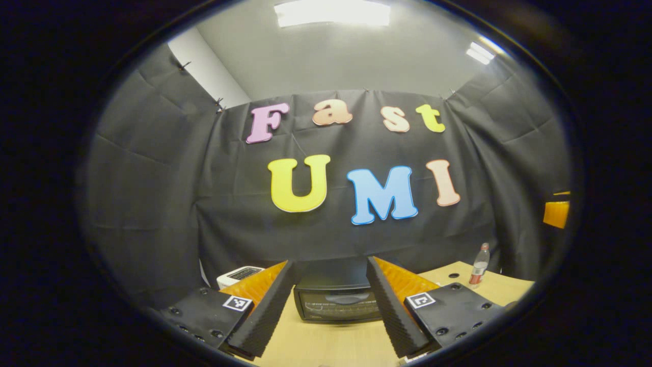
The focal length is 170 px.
range to the white appliance at [239, 275] (centimeters): 50.5
the electric oven at [338, 301]/the surface at [269, 283] closer to camera: surface at [269, 283]
depth gap the surface at [380, 96] vs the surface at [312, 240] (centimeters): 29.7
measured depth of the surface at [371, 266] (centimeters): 12.9
